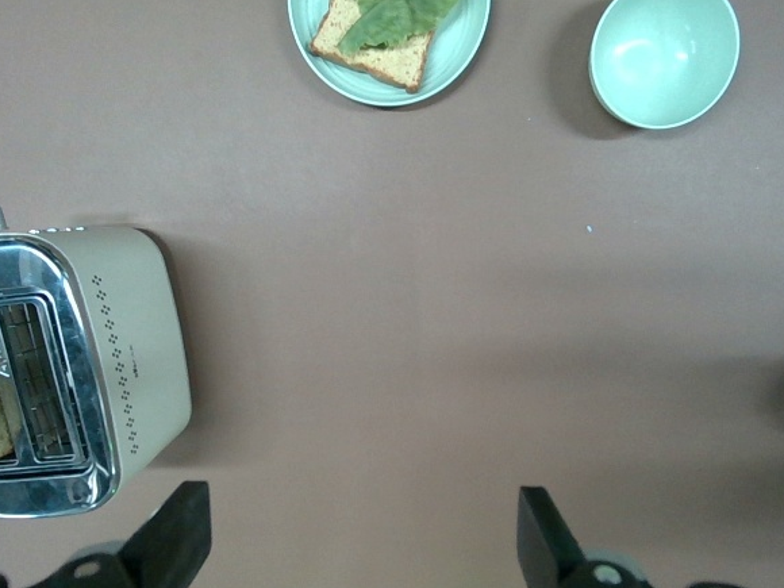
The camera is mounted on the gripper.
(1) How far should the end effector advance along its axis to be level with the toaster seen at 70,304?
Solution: It's 26 centimeters.
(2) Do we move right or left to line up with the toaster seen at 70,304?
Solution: Confirmed: left.
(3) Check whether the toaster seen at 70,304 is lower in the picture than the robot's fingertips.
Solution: No.
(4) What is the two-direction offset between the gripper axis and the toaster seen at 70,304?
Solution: The gripper should go 26 centimeters left and 5 centimeters up.
